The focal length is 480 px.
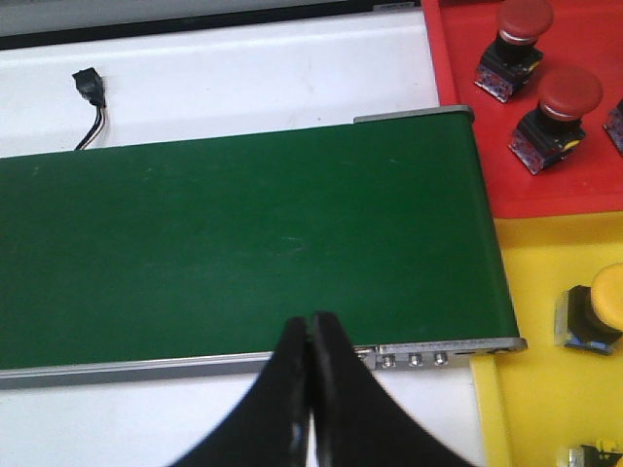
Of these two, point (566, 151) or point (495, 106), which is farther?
point (495, 106)

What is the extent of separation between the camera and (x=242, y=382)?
332 millimetres

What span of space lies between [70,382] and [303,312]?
0.545ft

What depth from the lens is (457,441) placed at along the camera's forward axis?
0.301 meters

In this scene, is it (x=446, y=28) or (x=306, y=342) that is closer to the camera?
(x=306, y=342)

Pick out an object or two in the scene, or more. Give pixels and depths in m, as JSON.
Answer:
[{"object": "red tray", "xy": [521, 187], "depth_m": 0.367}, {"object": "yellow button", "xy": [608, 297], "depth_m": 0.254}, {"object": "yellow tray", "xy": [555, 332], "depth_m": 0.318}]

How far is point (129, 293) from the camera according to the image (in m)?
0.294

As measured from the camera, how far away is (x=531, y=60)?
0.368 meters

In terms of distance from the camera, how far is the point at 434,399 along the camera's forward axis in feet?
1.028

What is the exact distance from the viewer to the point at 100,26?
1.598 feet

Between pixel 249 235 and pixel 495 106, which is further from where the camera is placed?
pixel 495 106

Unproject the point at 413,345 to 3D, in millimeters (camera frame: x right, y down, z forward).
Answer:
(57, 67, 263)

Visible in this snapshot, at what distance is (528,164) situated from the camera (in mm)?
368

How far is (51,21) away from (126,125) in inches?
5.69

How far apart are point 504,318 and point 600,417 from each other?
4.12 inches

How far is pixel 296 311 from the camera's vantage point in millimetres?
278

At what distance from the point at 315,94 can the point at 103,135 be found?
0.194 meters

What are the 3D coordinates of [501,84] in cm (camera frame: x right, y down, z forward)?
(15.5, -11.1, 38.7)
